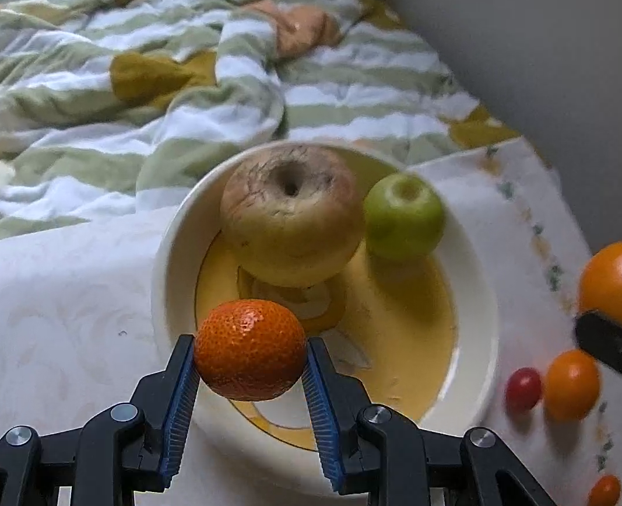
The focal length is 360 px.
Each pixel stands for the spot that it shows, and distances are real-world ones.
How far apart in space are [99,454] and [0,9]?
90.3 centimetres

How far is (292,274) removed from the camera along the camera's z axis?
0.528ft

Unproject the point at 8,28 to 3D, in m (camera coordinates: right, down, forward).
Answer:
(-0.543, -0.435, 0.390)

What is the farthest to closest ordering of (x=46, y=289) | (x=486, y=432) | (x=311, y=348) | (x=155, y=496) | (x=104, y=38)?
(x=104, y=38)
(x=46, y=289)
(x=155, y=496)
(x=311, y=348)
(x=486, y=432)

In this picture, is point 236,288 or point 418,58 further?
point 418,58

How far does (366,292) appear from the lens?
21.3 centimetres

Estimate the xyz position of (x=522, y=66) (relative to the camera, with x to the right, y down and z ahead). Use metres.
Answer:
(0.570, -0.470, 0.723)

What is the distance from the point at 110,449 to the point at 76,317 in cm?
13.2

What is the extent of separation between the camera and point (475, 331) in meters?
0.21

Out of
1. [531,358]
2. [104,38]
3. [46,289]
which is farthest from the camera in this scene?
[104,38]

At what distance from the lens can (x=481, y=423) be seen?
203 millimetres

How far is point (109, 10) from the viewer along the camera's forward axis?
59.4 cm

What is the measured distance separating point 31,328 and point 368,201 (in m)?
0.20

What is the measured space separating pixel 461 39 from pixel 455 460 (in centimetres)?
112.3

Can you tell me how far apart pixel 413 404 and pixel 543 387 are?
112 mm

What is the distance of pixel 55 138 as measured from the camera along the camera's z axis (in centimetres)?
40.0

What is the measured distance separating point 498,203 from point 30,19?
817 mm

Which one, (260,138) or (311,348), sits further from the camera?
(260,138)

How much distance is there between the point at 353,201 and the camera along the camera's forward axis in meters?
0.16

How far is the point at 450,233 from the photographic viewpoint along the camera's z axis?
22.9 centimetres

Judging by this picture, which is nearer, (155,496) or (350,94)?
(155,496)

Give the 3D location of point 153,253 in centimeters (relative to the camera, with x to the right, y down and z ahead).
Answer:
(-9.0, 0.0, 19.1)

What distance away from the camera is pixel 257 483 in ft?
0.50
